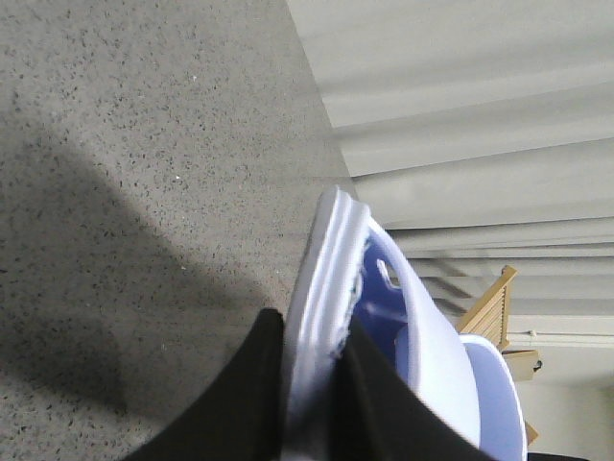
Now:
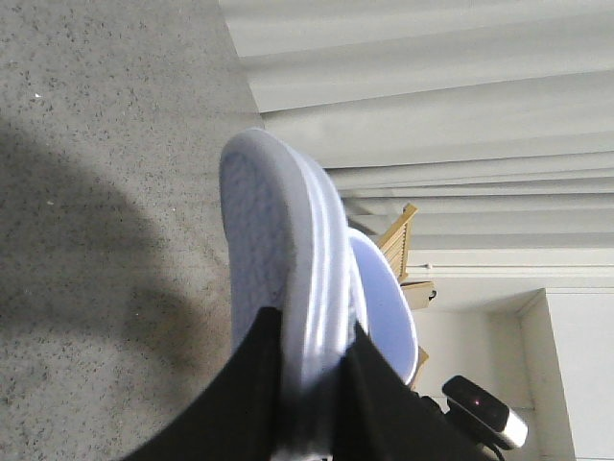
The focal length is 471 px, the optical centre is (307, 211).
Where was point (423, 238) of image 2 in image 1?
[524, 302]
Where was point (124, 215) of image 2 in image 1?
[238, 278]
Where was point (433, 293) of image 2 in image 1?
[538, 363]
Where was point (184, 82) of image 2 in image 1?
[287, 155]
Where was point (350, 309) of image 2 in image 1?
moved
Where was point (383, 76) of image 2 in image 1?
[474, 138]
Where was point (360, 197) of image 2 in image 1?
[452, 257]
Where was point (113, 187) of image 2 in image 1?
[230, 252]
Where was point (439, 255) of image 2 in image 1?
[544, 322]
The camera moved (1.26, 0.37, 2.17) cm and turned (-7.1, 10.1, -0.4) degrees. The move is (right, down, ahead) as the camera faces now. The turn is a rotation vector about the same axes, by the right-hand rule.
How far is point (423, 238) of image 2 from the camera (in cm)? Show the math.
Same point in image 1: (524, 302)
Lens distortion: small
With the camera's turn undone = (524, 302) rotated by (7.1, -10.1, 0.4) degrees = (427, 240)
Parallax in x = 427 − 423 = 4 px, too small to triangulate
Depth by eye ≈ 126.8 cm
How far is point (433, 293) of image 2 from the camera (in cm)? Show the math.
Same point in image 1: (538, 363)
Lens distortion: small
With the camera's turn undone = (538, 363) rotated by (7.1, -10.1, 0.4) degrees = (436, 294)
Parallax in x = 436 − 433 = 3 px, too small to triangulate
Depth by eye ≈ 166.8 cm
